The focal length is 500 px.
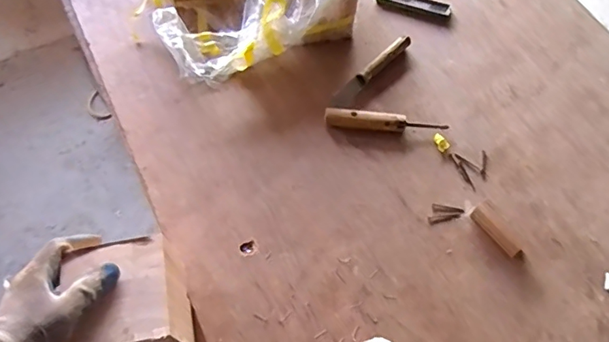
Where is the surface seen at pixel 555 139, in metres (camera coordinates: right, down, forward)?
(0.389, -0.049, 0.772)

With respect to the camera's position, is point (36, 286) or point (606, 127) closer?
point (36, 286)

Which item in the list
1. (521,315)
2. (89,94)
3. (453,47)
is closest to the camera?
(521,315)

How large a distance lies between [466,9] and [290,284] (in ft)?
1.92

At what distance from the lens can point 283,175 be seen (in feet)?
2.45

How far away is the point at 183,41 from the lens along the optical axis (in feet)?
2.69

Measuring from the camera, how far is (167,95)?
0.80 m

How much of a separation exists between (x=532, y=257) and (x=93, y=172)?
1377mm

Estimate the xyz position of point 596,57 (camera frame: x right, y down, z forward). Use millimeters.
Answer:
(485, -188, 828)

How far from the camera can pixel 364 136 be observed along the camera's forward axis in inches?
30.23

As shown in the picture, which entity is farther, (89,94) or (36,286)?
(89,94)

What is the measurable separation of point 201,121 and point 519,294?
52.4cm

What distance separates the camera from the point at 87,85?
5.972 feet

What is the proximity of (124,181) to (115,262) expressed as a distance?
1131mm

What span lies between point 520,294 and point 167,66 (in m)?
0.63

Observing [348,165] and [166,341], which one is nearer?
[166,341]

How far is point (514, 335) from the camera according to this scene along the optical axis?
0.64 m

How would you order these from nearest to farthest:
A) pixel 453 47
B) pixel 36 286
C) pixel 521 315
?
pixel 36 286
pixel 521 315
pixel 453 47

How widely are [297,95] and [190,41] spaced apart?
0.665 ft

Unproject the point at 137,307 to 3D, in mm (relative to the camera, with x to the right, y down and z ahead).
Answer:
(-171, 141, 512)

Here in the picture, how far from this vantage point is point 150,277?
0.53 metres

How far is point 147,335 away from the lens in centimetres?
49.9

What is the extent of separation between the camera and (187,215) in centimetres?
71.5
